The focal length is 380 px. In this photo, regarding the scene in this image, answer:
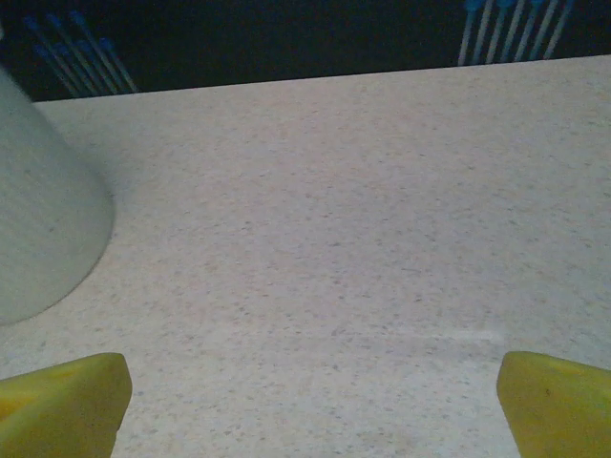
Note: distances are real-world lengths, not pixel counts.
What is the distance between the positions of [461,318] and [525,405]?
0.926ft

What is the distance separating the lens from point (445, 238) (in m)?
0.390

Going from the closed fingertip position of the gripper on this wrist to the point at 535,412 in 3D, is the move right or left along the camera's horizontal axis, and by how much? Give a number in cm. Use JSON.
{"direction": "right", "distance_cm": 4.8}

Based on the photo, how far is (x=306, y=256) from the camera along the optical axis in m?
0.404

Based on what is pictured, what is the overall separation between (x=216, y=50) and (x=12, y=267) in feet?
1.229

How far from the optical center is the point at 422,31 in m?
0.482

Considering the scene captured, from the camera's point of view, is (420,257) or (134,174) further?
(134,174)

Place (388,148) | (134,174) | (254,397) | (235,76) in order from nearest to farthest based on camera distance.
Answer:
(254,397)
(388,148)
(134,174)
(235,76)

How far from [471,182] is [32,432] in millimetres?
435

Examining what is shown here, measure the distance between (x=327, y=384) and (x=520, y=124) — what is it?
37.9 centimetres

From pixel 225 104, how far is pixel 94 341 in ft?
1.187

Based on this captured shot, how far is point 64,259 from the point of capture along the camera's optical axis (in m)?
0.396

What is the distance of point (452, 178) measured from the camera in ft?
1.398

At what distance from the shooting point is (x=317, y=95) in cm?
53.4

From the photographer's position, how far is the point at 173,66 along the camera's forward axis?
21.96 inches

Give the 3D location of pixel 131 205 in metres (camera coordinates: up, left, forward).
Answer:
(0.035, 0.227, 0.481)

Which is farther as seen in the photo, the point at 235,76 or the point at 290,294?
the point at 235,76

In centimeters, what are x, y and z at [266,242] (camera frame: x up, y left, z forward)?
(-1.1, 4.5, 42.1)

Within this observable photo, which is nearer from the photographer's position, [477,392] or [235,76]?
[477,392]

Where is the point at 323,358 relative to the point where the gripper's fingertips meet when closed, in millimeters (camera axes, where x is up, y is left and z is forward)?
(-82, -14, 254)

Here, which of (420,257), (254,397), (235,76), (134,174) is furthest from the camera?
(235,76)

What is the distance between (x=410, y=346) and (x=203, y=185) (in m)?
0.313

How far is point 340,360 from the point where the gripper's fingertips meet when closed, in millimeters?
266

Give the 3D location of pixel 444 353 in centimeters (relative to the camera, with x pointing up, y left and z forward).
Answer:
(-10.8, -12.3, 33.3)

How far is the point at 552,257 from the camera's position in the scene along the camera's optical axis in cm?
36.2

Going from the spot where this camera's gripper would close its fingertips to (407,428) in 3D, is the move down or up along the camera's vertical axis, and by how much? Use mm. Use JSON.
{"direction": "down", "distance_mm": 128}

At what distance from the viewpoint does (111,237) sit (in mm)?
460
